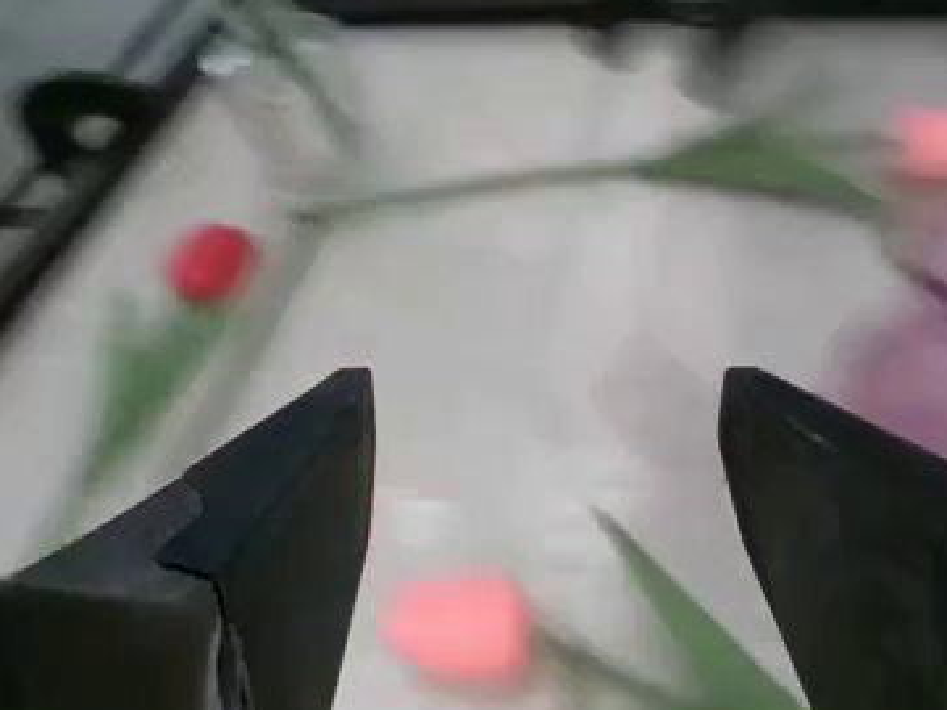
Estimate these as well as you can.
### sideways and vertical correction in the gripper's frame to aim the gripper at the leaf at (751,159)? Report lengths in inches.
Right by 4.6 in; down by 1.3 in.

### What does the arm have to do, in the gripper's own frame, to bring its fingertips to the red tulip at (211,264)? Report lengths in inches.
Left by 5.3 in; down by 3.3 in; forward by 11.3 in.

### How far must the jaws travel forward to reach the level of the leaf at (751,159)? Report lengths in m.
Roughly 0.287 m.

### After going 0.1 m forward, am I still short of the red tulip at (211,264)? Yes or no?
Yes.

